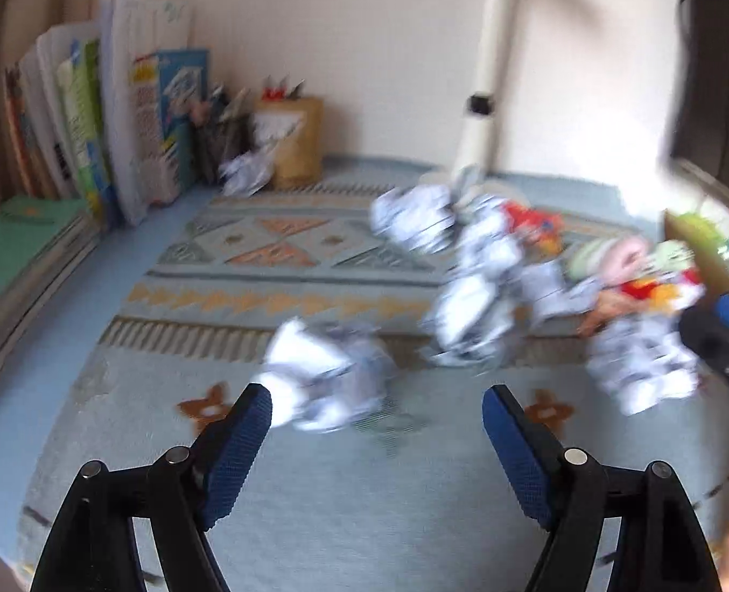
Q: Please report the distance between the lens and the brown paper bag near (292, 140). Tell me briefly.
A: Close to 371 mm.
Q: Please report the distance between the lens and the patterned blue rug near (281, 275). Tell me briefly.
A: Close to 263 mm.
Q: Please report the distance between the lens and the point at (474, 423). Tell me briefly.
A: Close to 167 mm.
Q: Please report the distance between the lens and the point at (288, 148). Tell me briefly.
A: Close to 376 mm.
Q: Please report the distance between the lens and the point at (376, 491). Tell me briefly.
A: Close to 136 mm.
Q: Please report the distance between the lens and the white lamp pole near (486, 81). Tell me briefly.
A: Close to 345 mm.
